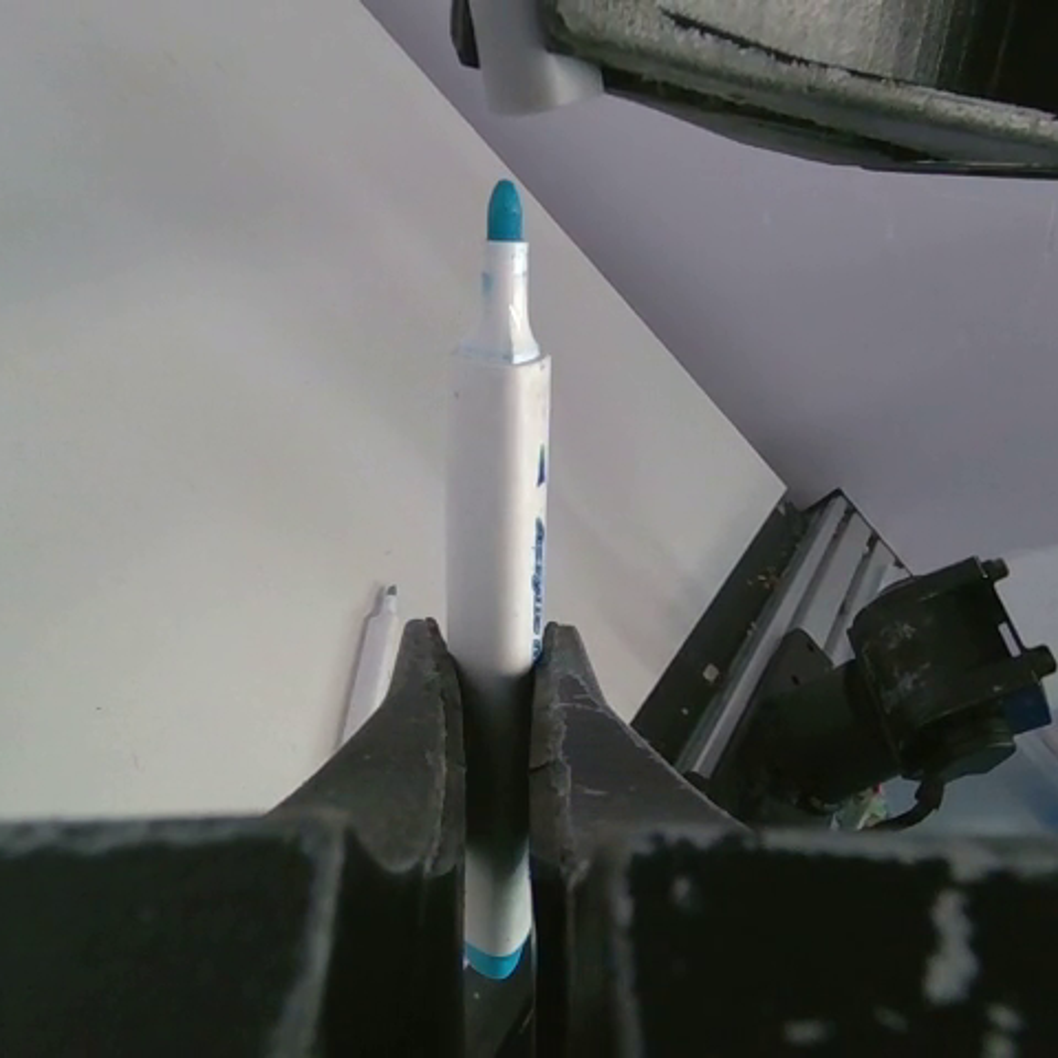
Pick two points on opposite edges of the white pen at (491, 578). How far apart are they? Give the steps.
True size ≈ 1.1 cm
Endpoints: (448, 578), (543, 580)
Size in the image = √((543 - 448)² + (580 - 578)²) = 95 px
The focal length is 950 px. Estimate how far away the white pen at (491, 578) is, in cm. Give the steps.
Distance = focal length · true size / size in the image = 950 · 1.1 / 95 = 11.0 cm
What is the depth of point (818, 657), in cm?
58.3
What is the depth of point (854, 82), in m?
0.11
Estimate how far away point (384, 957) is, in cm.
4.4
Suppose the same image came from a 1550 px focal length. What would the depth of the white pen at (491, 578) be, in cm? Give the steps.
Distance = focal length · true size / size in the image = 1550 · 1.1 / 95 = 17.9 cm
